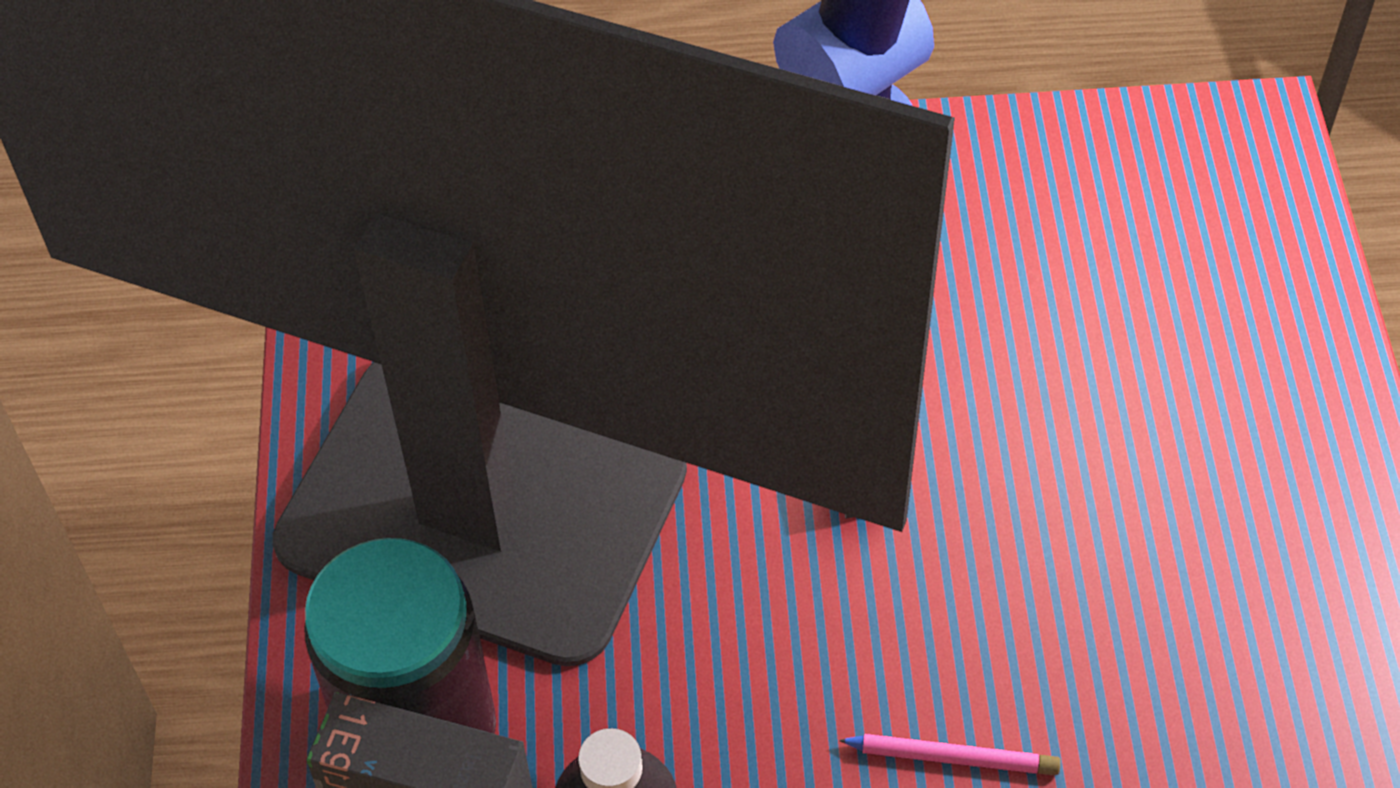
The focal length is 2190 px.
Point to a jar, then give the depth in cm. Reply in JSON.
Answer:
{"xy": [399, 633], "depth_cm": 112.9}

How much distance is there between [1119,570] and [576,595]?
32.6 centimetres

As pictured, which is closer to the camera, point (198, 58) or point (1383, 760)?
point (198, 58)

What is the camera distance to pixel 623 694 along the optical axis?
4.179 ft

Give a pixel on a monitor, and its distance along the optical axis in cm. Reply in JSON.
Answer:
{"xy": [507, 264], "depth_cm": 111.4}

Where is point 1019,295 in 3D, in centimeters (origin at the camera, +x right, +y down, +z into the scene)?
(20.9, -6.4, 143.2)

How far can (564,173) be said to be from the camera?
3.392 feet

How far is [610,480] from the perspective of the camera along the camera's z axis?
52.95 inches

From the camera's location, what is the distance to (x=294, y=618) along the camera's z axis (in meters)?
1.306

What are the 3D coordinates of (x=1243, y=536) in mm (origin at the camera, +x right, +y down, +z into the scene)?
(330, 86, 1327)

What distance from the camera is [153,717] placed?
7.335 ft

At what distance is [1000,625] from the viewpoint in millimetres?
1295

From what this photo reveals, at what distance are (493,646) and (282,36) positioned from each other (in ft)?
1.372

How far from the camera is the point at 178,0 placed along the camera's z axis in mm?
1040

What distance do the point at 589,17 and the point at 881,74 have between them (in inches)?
18.78

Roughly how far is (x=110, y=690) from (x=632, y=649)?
94.5 centimetres

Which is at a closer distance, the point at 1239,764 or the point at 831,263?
the point at 831,263

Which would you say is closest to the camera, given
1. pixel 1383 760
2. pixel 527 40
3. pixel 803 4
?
pixel 527 40

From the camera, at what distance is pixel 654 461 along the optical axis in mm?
1352
